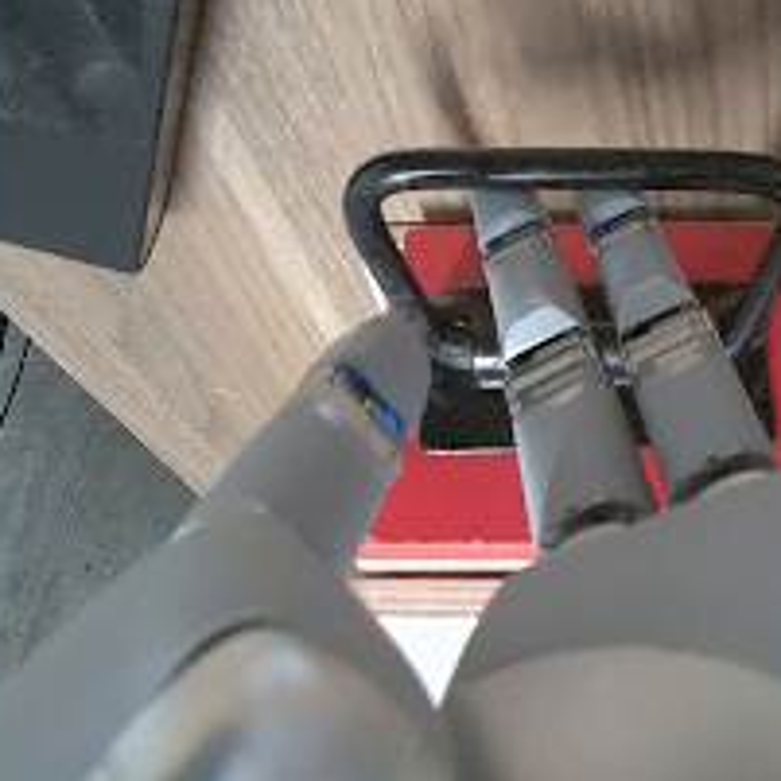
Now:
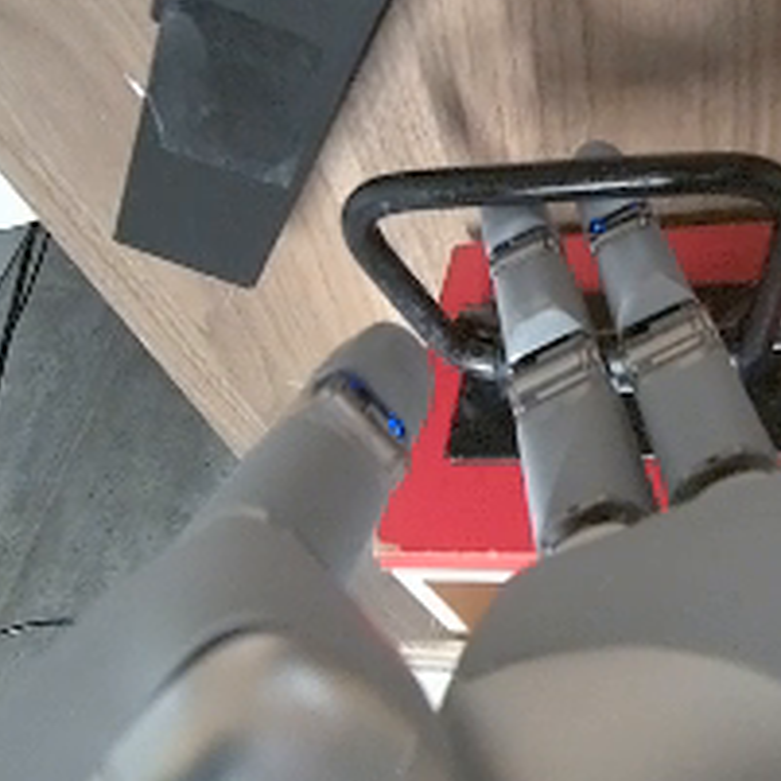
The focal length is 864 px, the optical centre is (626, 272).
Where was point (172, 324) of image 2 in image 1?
[85, 339]
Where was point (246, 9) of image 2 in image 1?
out of view
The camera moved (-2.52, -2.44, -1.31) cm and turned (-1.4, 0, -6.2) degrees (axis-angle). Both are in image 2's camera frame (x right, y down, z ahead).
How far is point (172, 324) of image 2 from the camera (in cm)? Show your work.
Match in image 1: (85, 339)
Lens distortion: small
Without the rotation = (85, 339) rotated by (1.4, 0, 6.2) degrees = (82, 259)
Shift in x = 82 − 172 = -90 px
Pixels from centre = 82 − 626 = -544 px
Depth = (focal length × move right − pixels from centre × move ahead) / shift = (864 × (-2.52) − (-544) × (-1.31)) / (-90) = (-2177.28 − 712.64) / (-90) = -2889.92 / (-90) = 32.1 cm
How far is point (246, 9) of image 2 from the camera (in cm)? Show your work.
Match in image 1: out of view, so can't triangulate
Depth ≈ 17.1 cm
